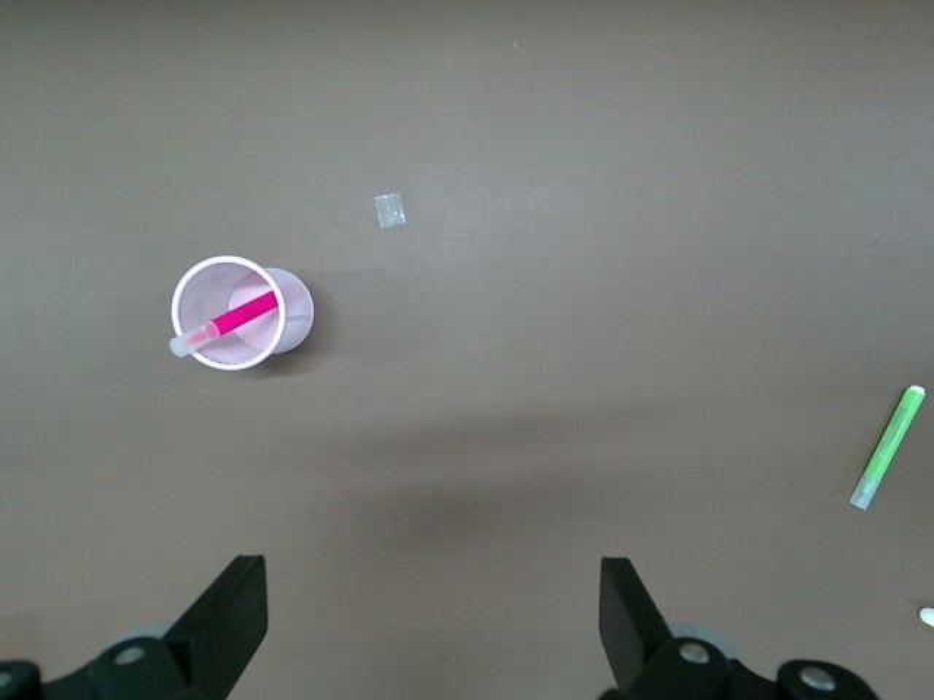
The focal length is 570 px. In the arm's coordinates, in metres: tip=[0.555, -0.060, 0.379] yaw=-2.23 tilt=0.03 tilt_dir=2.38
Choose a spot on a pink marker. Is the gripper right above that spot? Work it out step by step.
Pink marker: pixel (228, 321)
Going straight down, the gripper lands at: (462, 374)
Error right in the picture ≈ -0.189 m
Error up in the picture ≈ 0.059 m
Picture right, in the arm's axes = (cos(yaw), sin(yaw)) = (cos(-2.23), sin(-2.23)) = (-0.612, -0.790)
Picture up, in the arm's axes = (-sin(yaw), cos(yaw)) = (0.790, -0.612)
Move = error right * picture right + error up * picture up = -0.189 * (-0.612, -0.790) + 0.059 * (0.790, -0.612) = (0.162, 0.113) m
New position = tip + move = (0.555, -0.060) + (0.162, 0.113) = (0.717, 0.053) m
Length of the move = sqrt(0.162^2 + 0.113^2) = 0.198 m
Lined up (within 0.02 m)? 0.198 >= 0.02, so no
